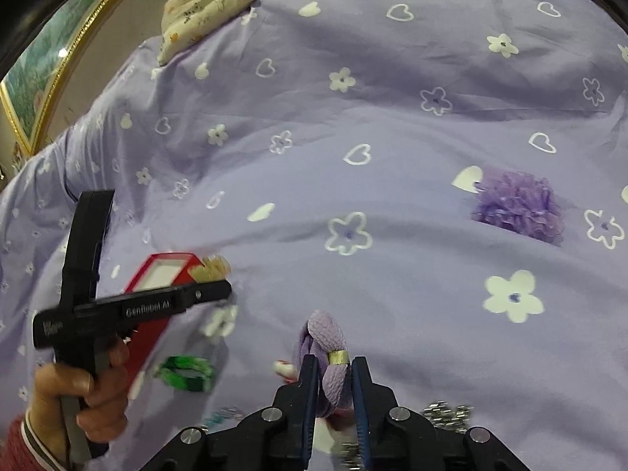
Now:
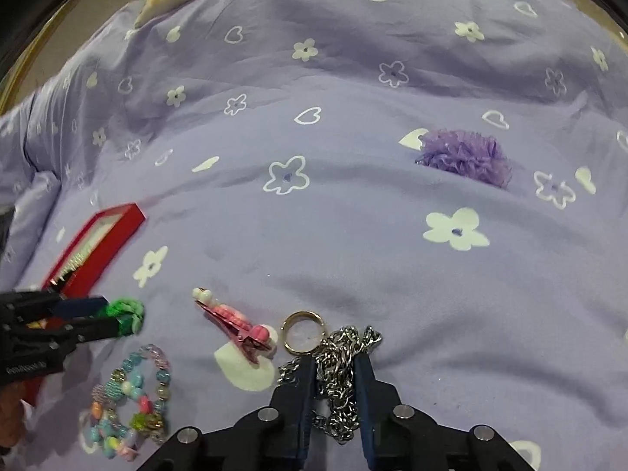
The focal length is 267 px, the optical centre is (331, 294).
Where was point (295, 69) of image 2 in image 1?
[335, 102]
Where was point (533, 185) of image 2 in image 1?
[584, 225]
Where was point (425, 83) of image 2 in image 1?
[468, 108]
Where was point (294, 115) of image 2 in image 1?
[343, 154]
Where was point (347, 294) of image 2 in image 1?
[416, 370]
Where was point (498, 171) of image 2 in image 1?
[552, 225]
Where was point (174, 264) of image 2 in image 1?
[246, 326]
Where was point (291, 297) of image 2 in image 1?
hidden
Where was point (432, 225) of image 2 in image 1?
[492, 291]
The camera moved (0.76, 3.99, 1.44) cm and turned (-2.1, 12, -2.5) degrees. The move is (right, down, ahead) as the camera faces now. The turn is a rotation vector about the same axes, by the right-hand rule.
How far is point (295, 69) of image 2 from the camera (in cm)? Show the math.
In image 1: (335, 102)
Lens distortion: too large to triangulate
Estimated depth ≈ 29.3 cm
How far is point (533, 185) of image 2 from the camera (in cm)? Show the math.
In image 1: (584, 225)
Lens distortion: too large to triangulate
Estimated depth ≈ 16.9 cm
